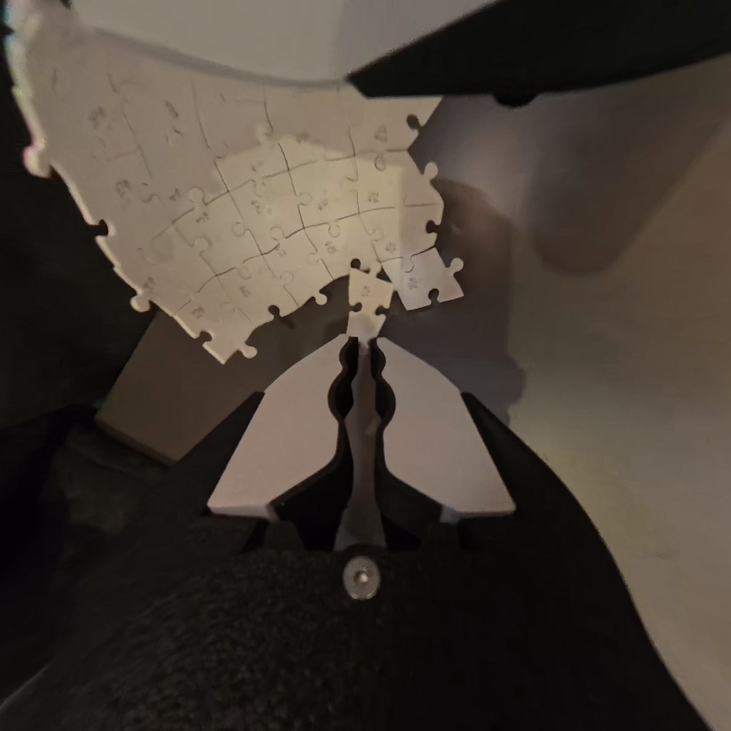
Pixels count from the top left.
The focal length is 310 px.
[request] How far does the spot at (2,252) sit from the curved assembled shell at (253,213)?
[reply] ~13.8 centimetres
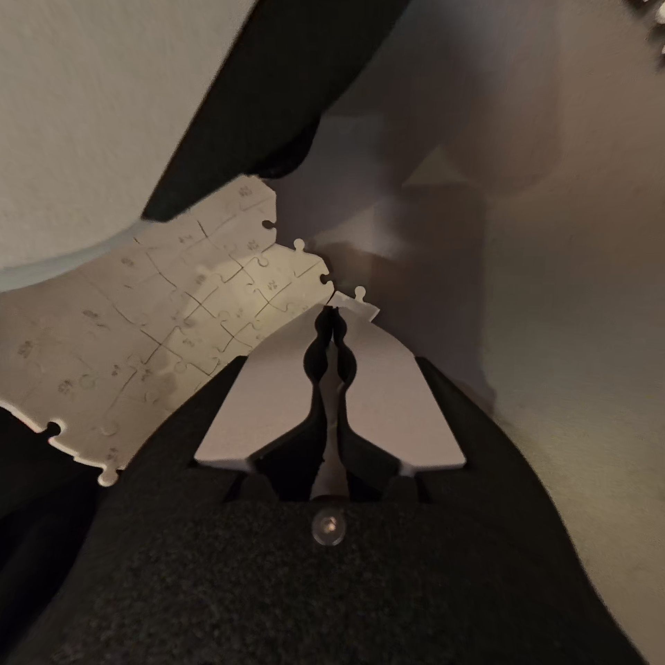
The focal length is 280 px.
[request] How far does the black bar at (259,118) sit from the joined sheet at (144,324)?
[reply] ~10.9 centimetres
